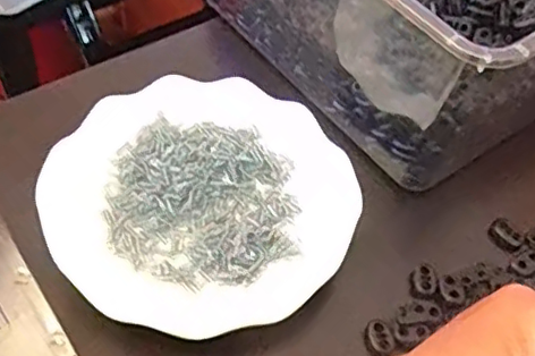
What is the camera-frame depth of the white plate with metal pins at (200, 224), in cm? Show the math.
Edges: (34, 203), (363, 203)
Real size across the view ≈ 20.2 cm
Size in the image = 363 − 34 = 329 px
Focal length ≈ 660 px
Distance = focal length × real size / size in the image = 660 × 20.2 / 329 = 40.5 cm
